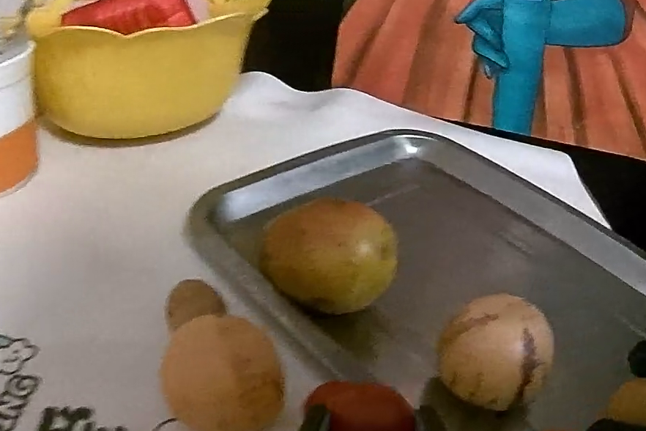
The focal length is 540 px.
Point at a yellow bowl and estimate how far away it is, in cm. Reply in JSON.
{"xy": [140, 70], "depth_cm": 31.4}
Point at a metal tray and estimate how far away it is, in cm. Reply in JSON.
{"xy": [573, 249], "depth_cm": 31.9}
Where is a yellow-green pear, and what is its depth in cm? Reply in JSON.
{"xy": [329, 254], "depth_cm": 22.3}
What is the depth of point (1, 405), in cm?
17.7
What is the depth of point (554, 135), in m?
0.782
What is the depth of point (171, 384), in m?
0.176
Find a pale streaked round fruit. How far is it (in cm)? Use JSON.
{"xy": [496, 352], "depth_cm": 19.9}
